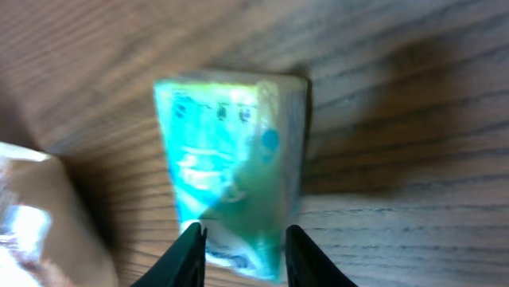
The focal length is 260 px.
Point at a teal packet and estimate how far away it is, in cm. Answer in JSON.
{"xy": [232, 112], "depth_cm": 7.8}
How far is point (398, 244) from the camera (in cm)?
10.0
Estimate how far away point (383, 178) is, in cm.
9.5
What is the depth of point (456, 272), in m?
0.094
